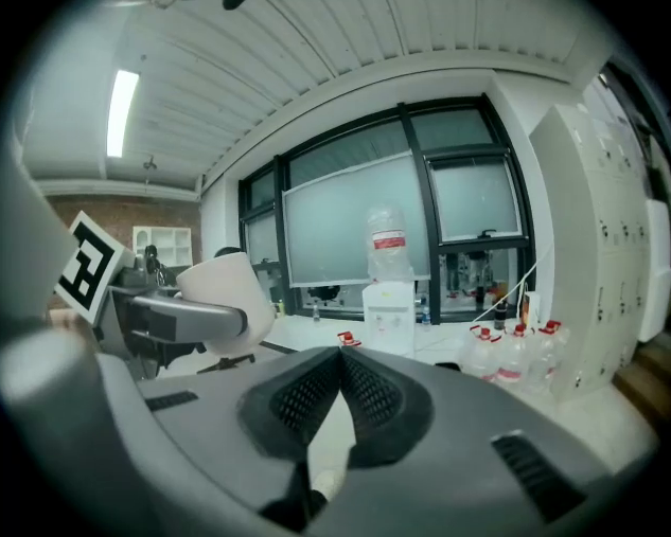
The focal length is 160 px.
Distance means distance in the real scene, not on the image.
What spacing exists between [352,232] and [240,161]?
200.6cm

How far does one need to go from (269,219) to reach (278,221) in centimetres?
29.3

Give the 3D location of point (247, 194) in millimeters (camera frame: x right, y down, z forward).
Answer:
(-1514, -1275, 2419)

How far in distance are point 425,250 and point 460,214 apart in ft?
1.467

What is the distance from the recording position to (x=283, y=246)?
195.5 centimetres

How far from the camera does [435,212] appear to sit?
118.0 cm

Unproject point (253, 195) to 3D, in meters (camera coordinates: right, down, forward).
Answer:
(-1.354, -1.212, 2.363)

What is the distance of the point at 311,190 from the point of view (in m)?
1.777

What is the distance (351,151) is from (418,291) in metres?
1.690

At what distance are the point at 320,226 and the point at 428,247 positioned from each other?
112.8 centimetres

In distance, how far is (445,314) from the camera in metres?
1.306

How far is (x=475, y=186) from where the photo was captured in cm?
103.5

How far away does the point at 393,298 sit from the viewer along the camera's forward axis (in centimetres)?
85.7

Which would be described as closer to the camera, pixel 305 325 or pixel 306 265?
pixel 305 325

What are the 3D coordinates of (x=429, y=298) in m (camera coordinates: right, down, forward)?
(0.815, 0.257, 1.255)

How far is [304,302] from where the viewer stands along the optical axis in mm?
2027

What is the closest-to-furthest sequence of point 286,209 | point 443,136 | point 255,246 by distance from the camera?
point 443,136, point 286,209, point 255,246

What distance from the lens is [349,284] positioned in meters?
1.745

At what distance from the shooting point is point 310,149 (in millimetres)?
1795

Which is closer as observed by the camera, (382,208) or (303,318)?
(382,208)

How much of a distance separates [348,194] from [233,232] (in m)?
1.894

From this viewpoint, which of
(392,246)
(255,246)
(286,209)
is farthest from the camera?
(255,246)

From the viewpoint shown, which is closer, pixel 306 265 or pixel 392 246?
pixel 392 246
